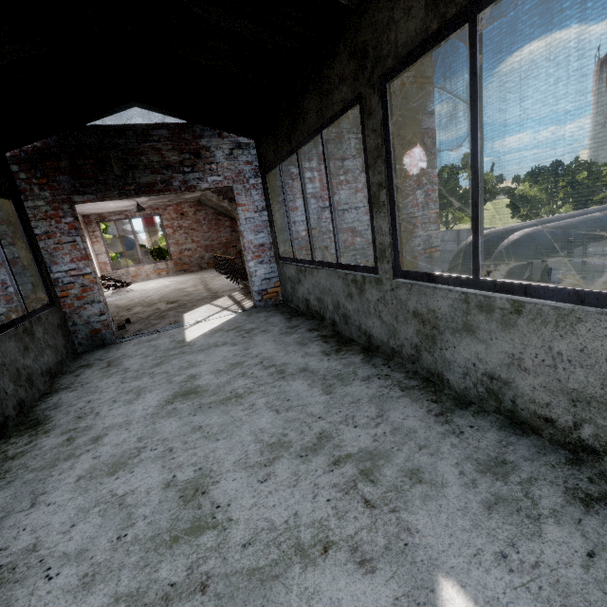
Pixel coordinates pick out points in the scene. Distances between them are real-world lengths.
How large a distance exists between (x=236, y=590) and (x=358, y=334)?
2.53m

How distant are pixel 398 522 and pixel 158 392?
2.50 meters

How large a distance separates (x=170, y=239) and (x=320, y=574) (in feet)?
49.3

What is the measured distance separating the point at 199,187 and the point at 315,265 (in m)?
2.50

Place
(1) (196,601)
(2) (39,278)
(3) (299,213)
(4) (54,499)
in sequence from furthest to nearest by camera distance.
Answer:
(3) (299,213)
(2) (39,278)
(4) (54,499)
(1) (196,601)

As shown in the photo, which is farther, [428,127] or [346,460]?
[428,127]

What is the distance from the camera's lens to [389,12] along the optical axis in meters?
2.02

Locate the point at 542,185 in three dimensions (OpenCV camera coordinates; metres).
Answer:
(18.81, -9.31, 23.94)

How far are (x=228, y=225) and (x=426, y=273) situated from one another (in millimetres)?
14138

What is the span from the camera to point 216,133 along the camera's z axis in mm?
4973

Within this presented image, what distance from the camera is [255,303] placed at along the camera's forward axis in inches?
228

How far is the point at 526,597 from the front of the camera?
107 cm

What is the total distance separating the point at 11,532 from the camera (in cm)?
168

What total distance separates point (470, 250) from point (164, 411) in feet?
19.4

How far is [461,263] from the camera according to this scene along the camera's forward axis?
596 cm

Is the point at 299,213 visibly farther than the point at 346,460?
Yes

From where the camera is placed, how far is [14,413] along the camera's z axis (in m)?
2.90

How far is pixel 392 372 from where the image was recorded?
271cm

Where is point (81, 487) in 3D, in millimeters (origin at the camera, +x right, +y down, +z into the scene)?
(-1418, 1170, 1935)

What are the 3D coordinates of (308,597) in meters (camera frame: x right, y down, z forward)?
(0.02, 1.14, 1.17)

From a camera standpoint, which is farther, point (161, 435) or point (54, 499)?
point (161, 435)

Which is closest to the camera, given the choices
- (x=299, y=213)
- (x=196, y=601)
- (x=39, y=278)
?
(x=196, y=601)

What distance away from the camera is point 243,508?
62.9 inches
